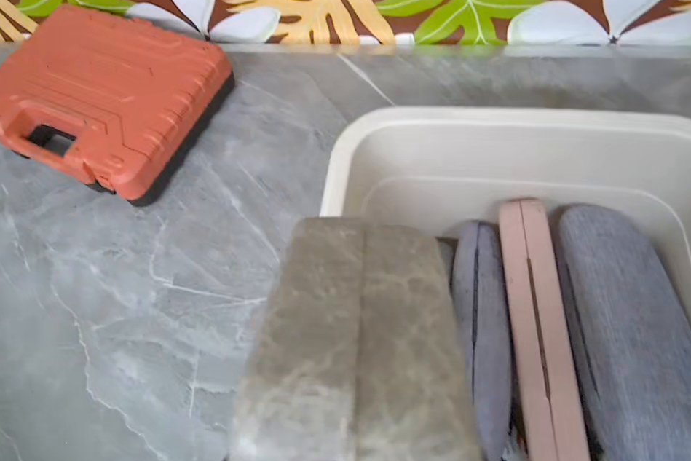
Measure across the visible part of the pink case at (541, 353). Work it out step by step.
Physical span ≈ 3.0 cm
Edges: (515, 358), (571, 348)
Span in pixels = √((571 − 515)² + (358 − 348)²) = 57 px
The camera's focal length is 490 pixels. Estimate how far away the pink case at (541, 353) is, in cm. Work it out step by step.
Depth = focal length × physical span / span in pixels = 490 × 3.0 / 57 = 25.8 cm
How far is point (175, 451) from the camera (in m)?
0.39
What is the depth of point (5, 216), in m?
0.54
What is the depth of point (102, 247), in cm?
50.2
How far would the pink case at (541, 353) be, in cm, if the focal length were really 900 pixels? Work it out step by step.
Depth = focal length × physical span / span in pixels = 900 × 3.0 / 57 = 47.4 cm
